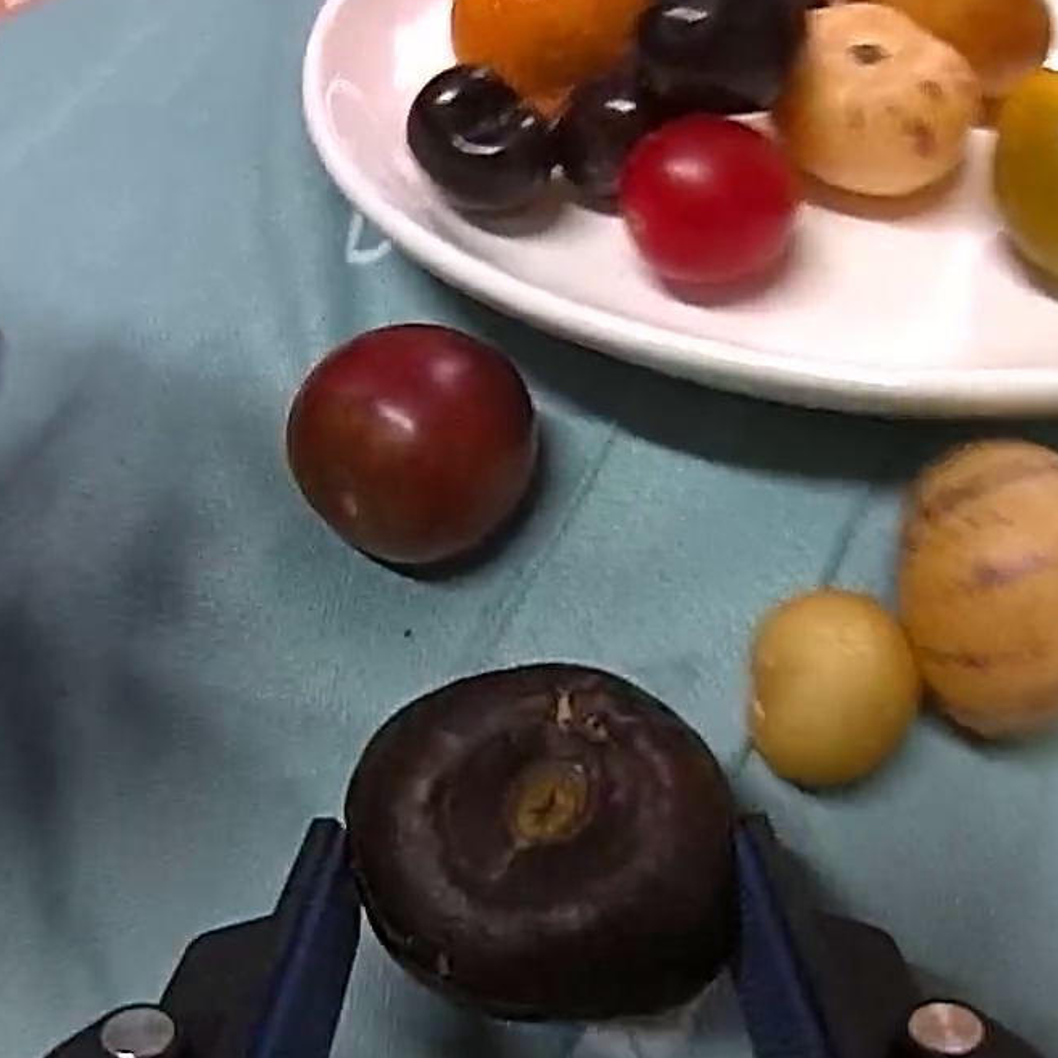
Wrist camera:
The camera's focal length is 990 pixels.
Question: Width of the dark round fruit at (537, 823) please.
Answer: Maybe 0.044 m.

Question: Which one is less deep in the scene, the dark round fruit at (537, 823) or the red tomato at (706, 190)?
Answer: Closer: the dark round fruit

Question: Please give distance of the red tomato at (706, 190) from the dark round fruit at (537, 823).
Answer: Around 0.110 m.

